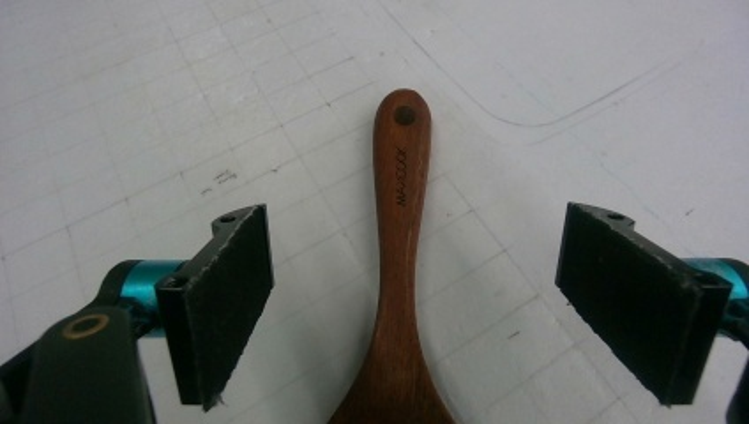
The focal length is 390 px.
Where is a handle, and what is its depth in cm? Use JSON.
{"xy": [401, 119], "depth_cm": 15.7}
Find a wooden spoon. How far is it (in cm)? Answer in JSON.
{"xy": [394, 396], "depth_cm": 11.7}
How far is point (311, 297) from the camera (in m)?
0.138
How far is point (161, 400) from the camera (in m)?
0.123
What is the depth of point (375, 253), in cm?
14.4
